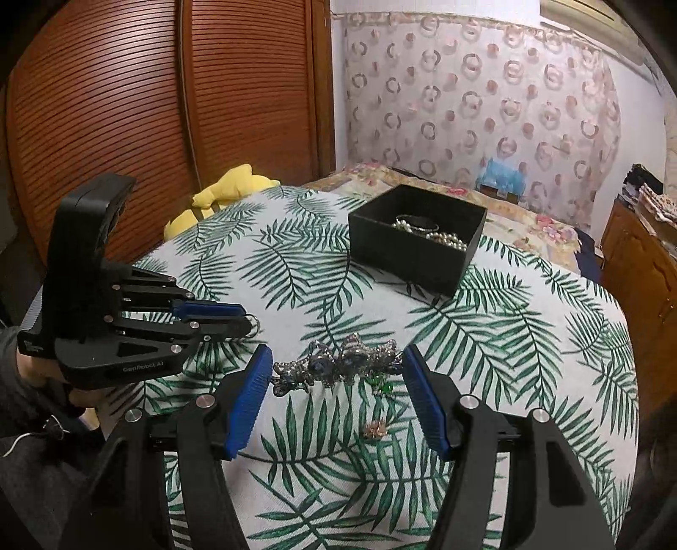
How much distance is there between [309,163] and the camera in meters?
1.332

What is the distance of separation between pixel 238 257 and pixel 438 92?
80.80 inches

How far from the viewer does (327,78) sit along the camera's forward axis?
1748 millimetres

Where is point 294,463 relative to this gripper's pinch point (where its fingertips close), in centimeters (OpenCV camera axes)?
(-2.9, 7.9, 1.0)

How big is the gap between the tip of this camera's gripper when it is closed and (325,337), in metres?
0.092

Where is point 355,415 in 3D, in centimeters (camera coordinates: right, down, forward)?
(1.3, 9.0, 16.5)

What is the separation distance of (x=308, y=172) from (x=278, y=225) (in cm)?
112.2

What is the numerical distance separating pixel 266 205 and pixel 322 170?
3.795 feet

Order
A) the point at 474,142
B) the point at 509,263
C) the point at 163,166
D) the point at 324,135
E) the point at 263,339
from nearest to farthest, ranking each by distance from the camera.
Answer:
the point at 263,339
the point at 509,263
the point at 163,166
the point at 324,135
the point at 474,142

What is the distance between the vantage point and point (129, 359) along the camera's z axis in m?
0.106

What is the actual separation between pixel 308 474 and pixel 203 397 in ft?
0.343

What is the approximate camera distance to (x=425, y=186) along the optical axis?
130.0cm

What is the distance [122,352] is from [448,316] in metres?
0.258

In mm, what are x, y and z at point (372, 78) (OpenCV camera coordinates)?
(294, -1742, 1662)

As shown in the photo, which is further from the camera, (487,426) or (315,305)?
(315,305)

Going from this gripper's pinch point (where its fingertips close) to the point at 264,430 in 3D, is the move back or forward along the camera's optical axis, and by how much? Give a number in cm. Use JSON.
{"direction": "forward", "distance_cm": 2.8}

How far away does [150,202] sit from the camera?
739 mm

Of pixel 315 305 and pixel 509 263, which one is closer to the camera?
pixel 315 305

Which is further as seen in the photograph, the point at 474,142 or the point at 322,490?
the point at 474,142

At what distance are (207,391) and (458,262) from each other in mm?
242

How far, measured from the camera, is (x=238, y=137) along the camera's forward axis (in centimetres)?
91.3

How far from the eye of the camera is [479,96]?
1.321 m

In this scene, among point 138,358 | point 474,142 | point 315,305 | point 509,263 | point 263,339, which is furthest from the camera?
point 474,142

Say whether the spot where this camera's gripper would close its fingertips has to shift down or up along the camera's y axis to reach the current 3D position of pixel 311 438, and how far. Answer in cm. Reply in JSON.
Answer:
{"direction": "down", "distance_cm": 6.6}

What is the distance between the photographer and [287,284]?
0.906 ft

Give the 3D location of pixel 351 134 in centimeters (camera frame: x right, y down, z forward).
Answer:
(13.2, -139.7, 211.8)

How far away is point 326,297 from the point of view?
258mm
